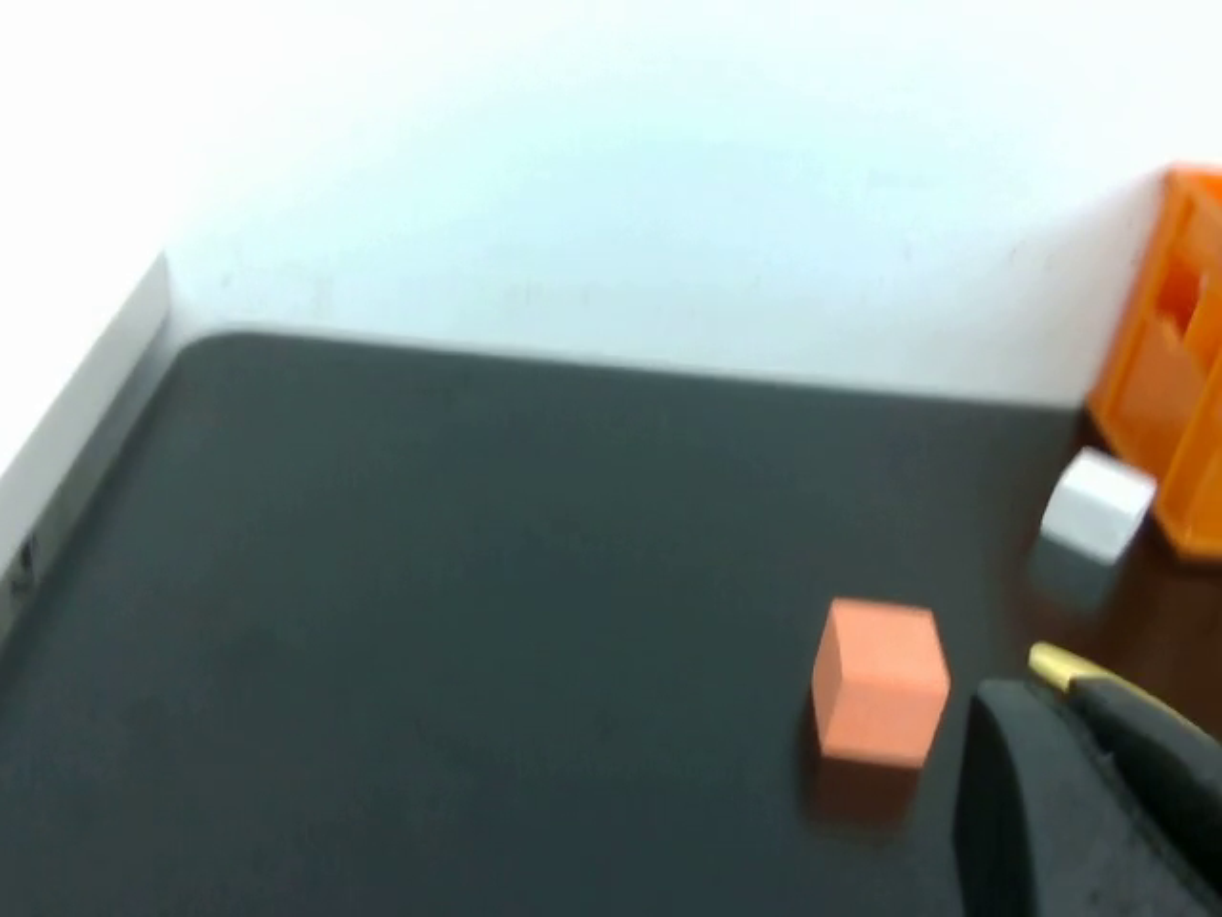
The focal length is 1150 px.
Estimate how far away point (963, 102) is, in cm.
56.5
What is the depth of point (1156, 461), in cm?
56.7
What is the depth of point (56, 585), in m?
0.447
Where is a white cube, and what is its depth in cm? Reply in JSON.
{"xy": [1096, 509], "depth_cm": 52.2}
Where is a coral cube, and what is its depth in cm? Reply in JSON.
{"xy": [881, 681], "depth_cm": 39.0}
